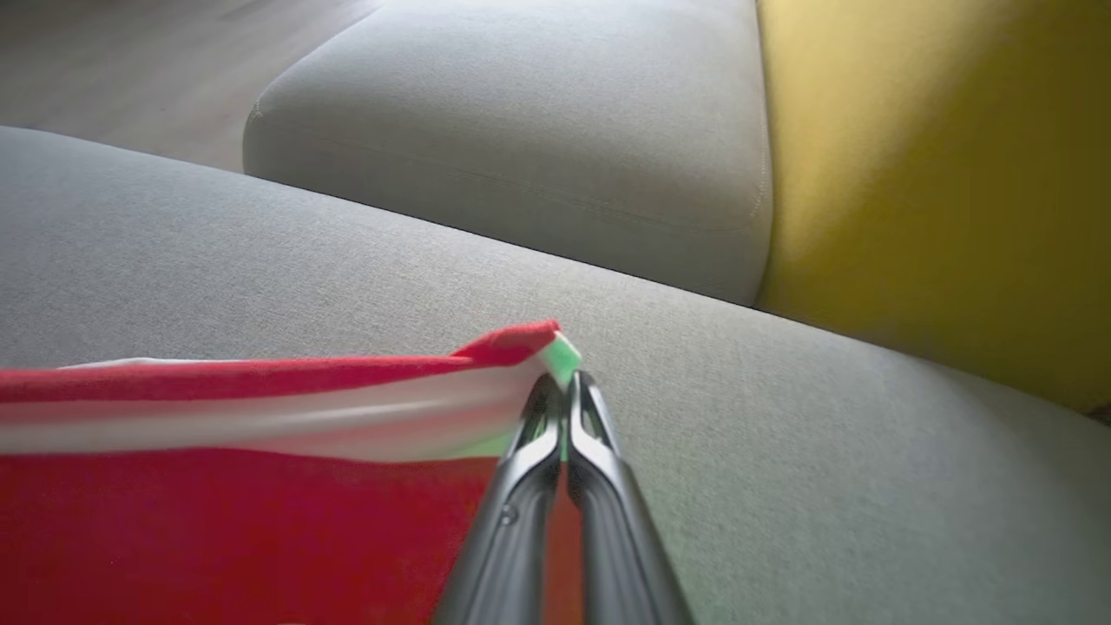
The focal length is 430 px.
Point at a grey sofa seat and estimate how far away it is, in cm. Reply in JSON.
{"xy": [538, 122], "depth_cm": 41.9}
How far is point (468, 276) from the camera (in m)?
0.253
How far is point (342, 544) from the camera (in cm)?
14.6
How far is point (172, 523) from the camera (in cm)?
14.4
